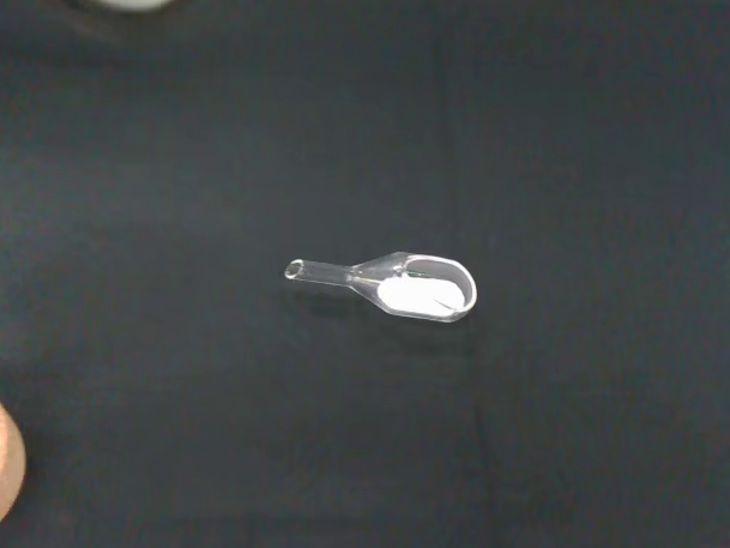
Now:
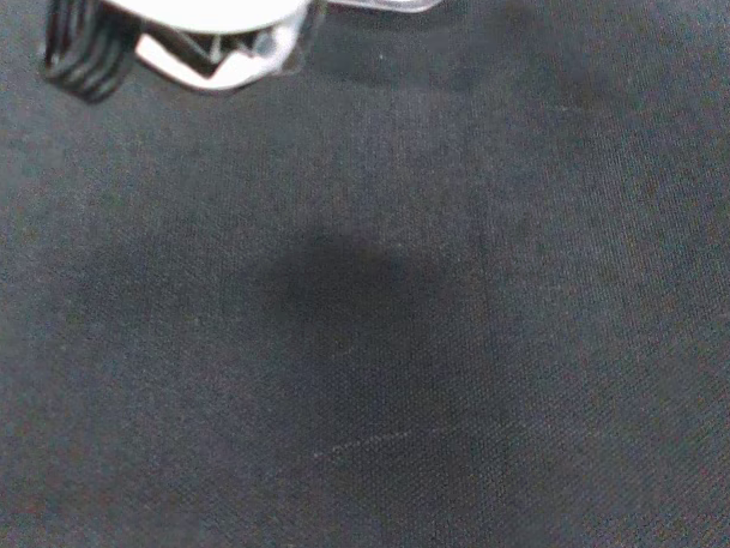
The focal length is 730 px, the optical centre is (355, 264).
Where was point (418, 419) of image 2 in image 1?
[467, 491]
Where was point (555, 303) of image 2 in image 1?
[514, 446]
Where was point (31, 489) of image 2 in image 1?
[338, 517]
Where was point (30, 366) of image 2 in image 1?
[329, 472]
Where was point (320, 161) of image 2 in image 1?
[421, 386]
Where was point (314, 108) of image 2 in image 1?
[417, 363]
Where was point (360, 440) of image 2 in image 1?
[447, 499]
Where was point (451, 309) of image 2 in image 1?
[476, 449]
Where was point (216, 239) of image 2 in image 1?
[386, 421]
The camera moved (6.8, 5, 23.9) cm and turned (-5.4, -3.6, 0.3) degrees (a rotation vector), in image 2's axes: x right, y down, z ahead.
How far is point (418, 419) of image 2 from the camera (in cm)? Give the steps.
Match in image 1: (467, 491)
Lens distortion: small
With the camera's turn undone = (467, 491) rotated by (5.4, 3.6, -0.3) degrees = (512, 419)
Parallax in x = 512 - 418 = 94 px
Pixels from centre = 512 - 355 = 157 px
Depth = (focal length * move right - pixels from centre * move ahead) / parallax = (730 * 6.8 - 157 * 23.9) / 94 = (4964 - 3752.3) / 94 = 1211.7 / 94 = 12.9 cm
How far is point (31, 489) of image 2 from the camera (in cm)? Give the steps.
Match in image 1: (338, 517)
Lens distortion: small
With the camera's turn undone = (338, 517) rotated by (5.4, 3.6, -0.3) degrees = (385, 442)
Parallax in x = 385 - 31 = 354 px
Pixels from centre = 385 - 355 = 30 px
Depth = (focal length * move right - pixels from centre * move ahead) / parallax = (730 * 6.8 - 30 * 23.9) / 354 = (4964 - 717) / 354 = 4247 / 354 = 12.0 cm
